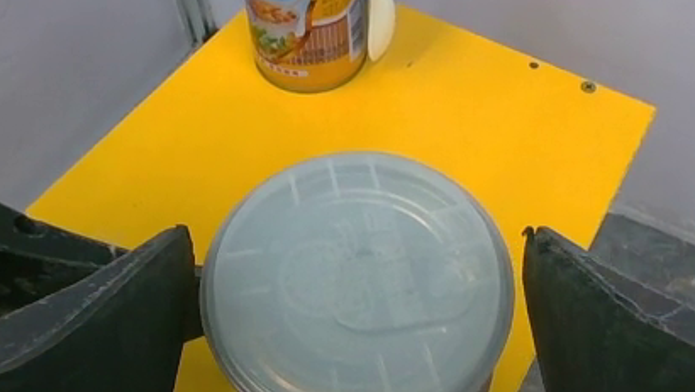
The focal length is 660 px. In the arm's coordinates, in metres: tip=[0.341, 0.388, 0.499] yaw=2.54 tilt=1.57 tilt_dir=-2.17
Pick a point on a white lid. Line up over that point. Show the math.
White lid: at (358, 285)
Where the gripper would land: (356, 248)
Gap right in the picture ≈ 0.001 m
Gap up in the picture ≈ -0.017 m
Picture right, in the arm's axes = (cos(yaw), sin(yaw)) = (cos(2.54), sin(2.54)) = (-0.824, 0.566)
Picture up, in the arm's axes = (-sin(yaw), cos(yaw)) = (-0.566, -0.824)
Move = gap right * picture right + gap up * picture up = 0.001 * (-0.824, 0.566) + (-0.017) * (-0.566, -0.824) = (0.009, 0.015) m
Goal = tip + move = (0.341, 0.388) + (0.009, 0.015) = (0.350, 0.403) m
Length of the move = sqrt(0.009^2 + 0.015^2) = 0.017 m
Lined up to begin with (within 0.02 m)? 0.017 < 0.02, so yes
